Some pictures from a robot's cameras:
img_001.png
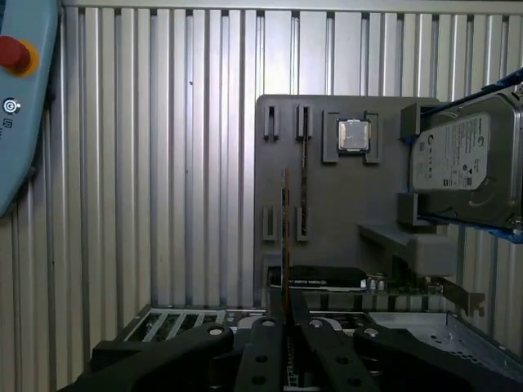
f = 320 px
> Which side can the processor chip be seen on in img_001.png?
Right
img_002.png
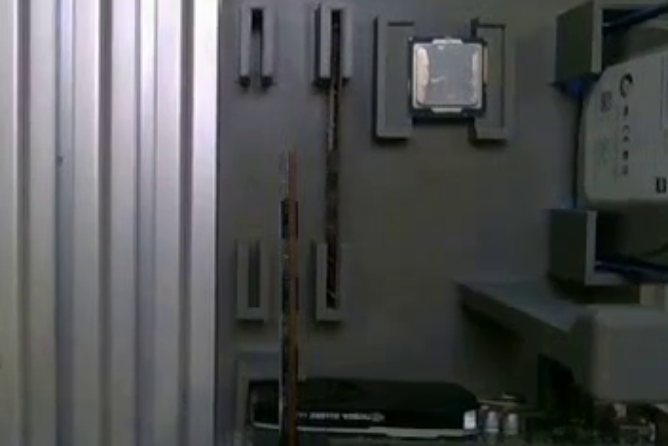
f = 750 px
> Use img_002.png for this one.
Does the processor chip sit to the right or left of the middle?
Right
